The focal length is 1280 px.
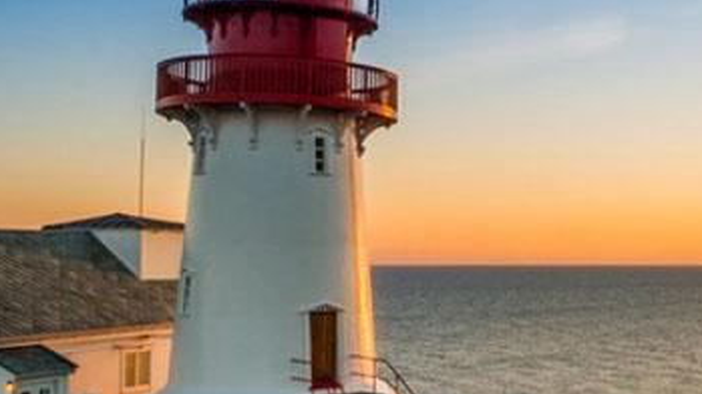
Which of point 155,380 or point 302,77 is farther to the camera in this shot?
point 155,380

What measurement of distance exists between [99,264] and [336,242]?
771 centimetres

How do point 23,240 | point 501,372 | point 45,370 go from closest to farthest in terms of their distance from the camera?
point 45,370 → point 23,240 → point 501,372

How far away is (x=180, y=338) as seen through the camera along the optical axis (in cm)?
2653

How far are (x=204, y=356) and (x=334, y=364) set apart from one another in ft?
8.79

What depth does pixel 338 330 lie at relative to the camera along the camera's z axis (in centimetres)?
2648

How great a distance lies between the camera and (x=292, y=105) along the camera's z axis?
2578 centimetres

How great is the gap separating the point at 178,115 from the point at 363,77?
3964 millimetres

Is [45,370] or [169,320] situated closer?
[45,370]

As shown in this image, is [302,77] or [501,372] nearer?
[302,77]

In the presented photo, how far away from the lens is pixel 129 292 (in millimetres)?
31062

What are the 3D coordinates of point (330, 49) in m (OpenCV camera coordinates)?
(-0.41, -3.02, 26.09)

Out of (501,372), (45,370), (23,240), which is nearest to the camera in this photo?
(45,370)

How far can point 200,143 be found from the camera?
26.9 metres

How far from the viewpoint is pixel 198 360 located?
26.0 metres

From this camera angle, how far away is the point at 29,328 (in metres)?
26.3

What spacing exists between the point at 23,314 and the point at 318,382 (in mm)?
6394

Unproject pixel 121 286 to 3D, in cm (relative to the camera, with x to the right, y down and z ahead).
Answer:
(-558, 217, 3111)

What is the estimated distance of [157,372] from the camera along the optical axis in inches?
1211

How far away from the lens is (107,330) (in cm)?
2874

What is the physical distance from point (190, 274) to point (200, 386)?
2.34 m

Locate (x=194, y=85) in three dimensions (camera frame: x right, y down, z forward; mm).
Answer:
(-3202, -2277, 25975)

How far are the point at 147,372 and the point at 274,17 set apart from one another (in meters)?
9.78
